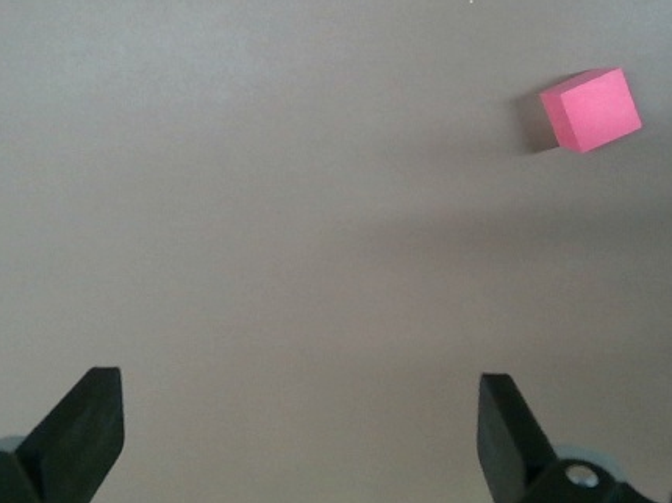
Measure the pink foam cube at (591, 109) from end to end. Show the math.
Real size ≈ 6.8 cm
Opposite edges: (578, 75), (604, 143)
Apparent size = √((604 − 578)² + (143 − 75)²) = 73 px
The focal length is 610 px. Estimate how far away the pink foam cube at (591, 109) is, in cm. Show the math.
Distance = focal length × real size / apparent size = 610 × 6.8 / 73 = 56.8 cm
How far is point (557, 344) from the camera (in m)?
0.645
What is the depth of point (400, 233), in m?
0.631
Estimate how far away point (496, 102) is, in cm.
60.7
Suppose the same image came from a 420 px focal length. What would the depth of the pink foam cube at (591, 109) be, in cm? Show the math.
Distance = focal length × real size / apparent size = 420 × 6.8 / 73 = 39.1 cm
